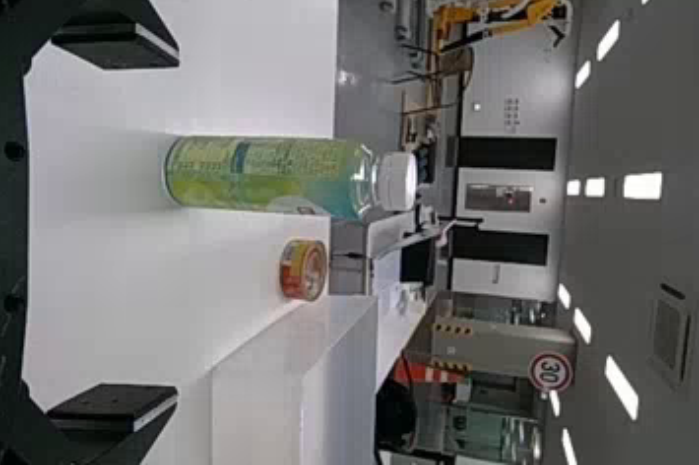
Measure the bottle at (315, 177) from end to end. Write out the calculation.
Actual size ≈ 18.6 cm
Edge pixels: (164, 164), (415, 186)
Size in pixels = sqrt((415 - 164)^2 + (186 - 164)^2) = 252 px
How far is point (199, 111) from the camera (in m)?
0.352
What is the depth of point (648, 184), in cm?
462.5
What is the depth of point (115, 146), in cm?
27.3
